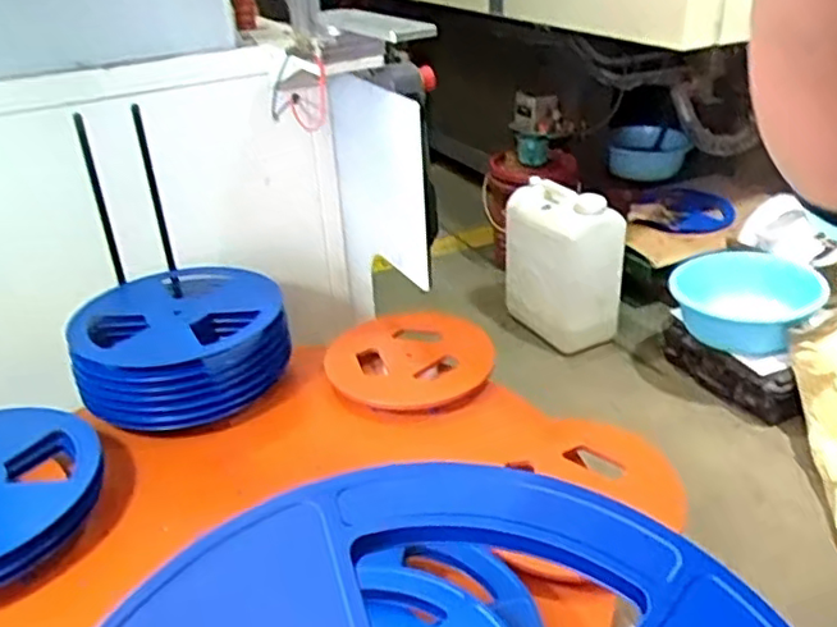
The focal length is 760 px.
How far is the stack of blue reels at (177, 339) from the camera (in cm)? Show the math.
Edges: (67, 349), (291, 349)
Physical size ≈ 37.0 cm
Apparent size = 291 - 67 = 224 px
Distance = focal length × physical size / apparent size = 760 × 37.0 / 224 = 125.5 cm
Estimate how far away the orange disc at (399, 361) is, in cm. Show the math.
Edges: (323, 358), (495, 358)
Physical size ≈ 28.9 cm
Apparent size = 495 - 323 = 172 px
Distance = focal length × physical size / apparent size = 760 × 28.9 / 172 = 127.7 cm
